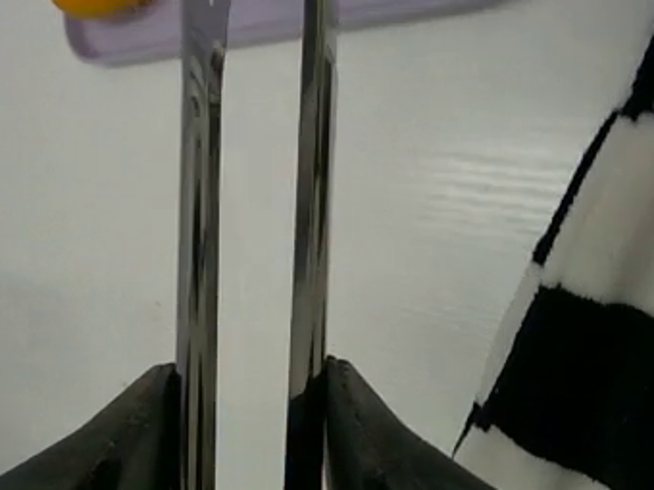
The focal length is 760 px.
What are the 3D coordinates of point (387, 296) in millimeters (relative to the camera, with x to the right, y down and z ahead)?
(24, 21, 305)

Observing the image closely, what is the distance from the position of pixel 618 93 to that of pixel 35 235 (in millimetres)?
374

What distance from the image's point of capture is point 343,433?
4.18 inches

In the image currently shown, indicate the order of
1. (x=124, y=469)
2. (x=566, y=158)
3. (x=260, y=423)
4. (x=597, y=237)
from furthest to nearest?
(x=260, y=423) > (x=566, y=158) > (x=597, y=237) > (x=124, y=469)

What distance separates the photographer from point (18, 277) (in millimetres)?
504

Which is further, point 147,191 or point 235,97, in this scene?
point 147,191

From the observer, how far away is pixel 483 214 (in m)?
0.28

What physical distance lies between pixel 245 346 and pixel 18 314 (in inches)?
8.88

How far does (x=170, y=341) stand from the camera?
0.40m

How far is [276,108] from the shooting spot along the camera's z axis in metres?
0.35

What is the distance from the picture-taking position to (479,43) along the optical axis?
0.916ft

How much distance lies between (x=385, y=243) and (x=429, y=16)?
88 mm

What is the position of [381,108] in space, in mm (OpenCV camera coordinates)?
(21, -54, 307)

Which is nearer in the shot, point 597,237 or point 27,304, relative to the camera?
point 597,237

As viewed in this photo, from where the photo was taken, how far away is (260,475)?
0.35 m

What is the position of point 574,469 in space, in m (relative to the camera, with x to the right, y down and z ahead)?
(0.078, 0.072, 0.244)

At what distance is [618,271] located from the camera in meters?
0.23

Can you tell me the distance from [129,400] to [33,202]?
16.15 inches

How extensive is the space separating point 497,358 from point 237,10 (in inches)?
7.97

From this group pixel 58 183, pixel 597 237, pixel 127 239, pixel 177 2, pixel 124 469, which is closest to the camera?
pixel 124 469

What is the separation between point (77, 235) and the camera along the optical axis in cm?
45.5

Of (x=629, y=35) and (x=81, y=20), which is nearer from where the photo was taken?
(x=629, y=35)

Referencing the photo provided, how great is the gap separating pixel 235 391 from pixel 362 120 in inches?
5.66
